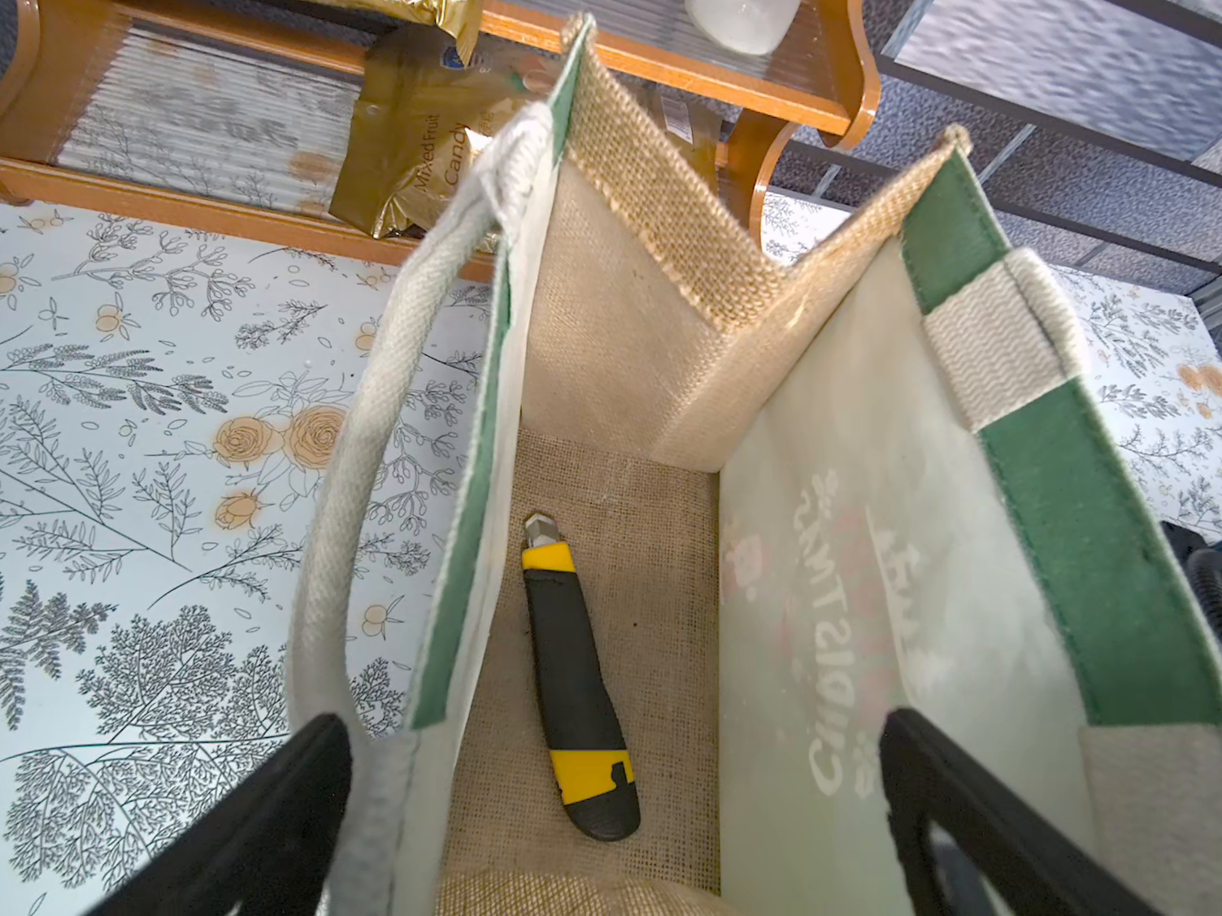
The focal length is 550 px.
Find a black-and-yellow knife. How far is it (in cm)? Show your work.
Position in the image: (592, 761)
Edges: (536, 687), (600, 669)
Size in pixels = √((600 - 536)² + (687 - 669)²) = 66 px
Physical size ≈ 3.4 cm
Distance from the camera = focal length · physical size / size in pixels = 550 · 3.4 / 66 = 28.3 cm
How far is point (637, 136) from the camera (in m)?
0.140
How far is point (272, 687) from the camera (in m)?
0.270
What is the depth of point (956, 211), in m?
0.156
